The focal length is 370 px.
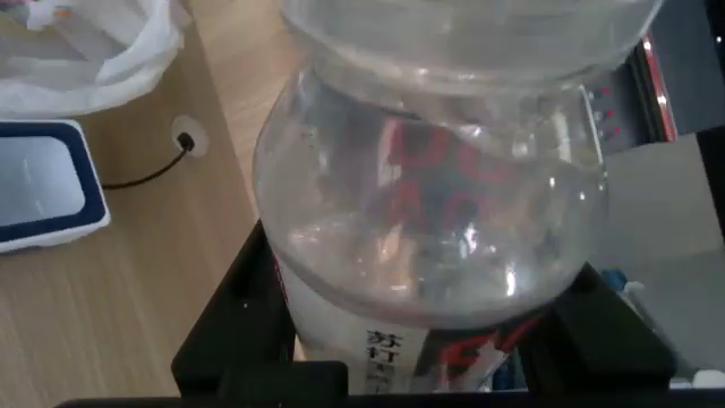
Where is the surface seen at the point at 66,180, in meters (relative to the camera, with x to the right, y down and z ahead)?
(-0.237, -0.017, 0.295)

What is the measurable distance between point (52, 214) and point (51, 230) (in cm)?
1.2

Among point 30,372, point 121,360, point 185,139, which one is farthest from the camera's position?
point 185,139

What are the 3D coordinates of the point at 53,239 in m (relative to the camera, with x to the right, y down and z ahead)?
(-0.248, 0.031, 0.296)

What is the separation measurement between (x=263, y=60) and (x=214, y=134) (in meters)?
0.13

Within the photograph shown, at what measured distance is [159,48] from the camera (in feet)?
1.24

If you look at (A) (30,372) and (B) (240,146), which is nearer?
(A) (30,372)

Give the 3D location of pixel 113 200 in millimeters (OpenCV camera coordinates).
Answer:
(-262, -2, 389)

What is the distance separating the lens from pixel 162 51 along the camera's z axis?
38.5 cm

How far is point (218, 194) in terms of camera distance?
52.2 centimetres

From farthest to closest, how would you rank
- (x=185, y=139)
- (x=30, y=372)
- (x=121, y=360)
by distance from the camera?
1. (x=185, y=139)
2. (x=121, y=360)
3. (x=30, y=372)

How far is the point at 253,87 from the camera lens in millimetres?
529

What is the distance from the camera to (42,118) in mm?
291

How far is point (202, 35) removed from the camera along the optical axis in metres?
0.53

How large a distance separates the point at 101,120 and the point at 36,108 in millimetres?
121

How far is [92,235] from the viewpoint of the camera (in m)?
0.36

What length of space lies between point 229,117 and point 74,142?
0.26 meters

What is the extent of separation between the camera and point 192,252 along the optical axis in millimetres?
461

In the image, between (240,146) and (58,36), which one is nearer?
(58,36)

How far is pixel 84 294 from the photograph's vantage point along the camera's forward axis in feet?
1.13

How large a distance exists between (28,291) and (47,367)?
6.5cm

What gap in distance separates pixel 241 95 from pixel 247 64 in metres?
0.04

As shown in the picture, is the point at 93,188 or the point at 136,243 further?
the point at 136,243
